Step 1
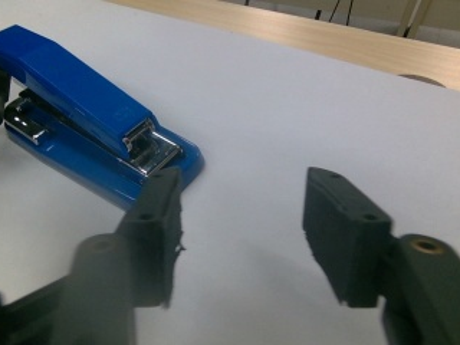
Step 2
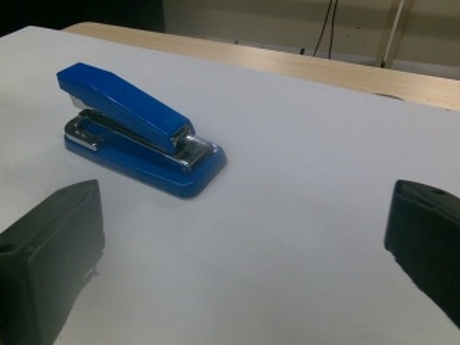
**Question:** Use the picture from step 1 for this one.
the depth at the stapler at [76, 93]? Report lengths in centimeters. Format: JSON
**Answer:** {"estimate_cm": 14.8}

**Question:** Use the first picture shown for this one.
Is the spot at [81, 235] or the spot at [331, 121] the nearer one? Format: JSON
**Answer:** {"estimate": "spot at [81, 235]"}

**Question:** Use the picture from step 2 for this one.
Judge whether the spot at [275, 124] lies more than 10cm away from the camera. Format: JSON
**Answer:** {"estimate": true}

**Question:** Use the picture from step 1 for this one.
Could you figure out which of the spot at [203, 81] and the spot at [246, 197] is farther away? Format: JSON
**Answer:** {"estimate": "spot at [203, 81]"}

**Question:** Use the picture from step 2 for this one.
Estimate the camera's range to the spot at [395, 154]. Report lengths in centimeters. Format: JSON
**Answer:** {"estimate_cm": 22.4}

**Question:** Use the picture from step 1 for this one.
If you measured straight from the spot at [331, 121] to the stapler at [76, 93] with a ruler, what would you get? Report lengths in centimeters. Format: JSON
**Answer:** {"estimate_cm": 14.4}

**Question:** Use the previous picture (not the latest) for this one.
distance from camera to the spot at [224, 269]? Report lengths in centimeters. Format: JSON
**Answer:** {"estimate_cm": 13.4}

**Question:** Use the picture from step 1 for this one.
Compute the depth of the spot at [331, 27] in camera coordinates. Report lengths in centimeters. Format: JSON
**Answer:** {"estimate_cm": 31.9}

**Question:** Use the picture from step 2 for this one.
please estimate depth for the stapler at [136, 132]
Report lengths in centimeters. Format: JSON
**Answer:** {"estimate_cm": 21.8}

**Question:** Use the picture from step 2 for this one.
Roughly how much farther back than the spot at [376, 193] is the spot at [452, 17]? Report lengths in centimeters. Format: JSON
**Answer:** {"estimate_cm": 92.6}

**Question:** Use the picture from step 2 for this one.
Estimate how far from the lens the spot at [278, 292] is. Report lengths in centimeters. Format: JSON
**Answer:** {"estimate_cm": 15.5}

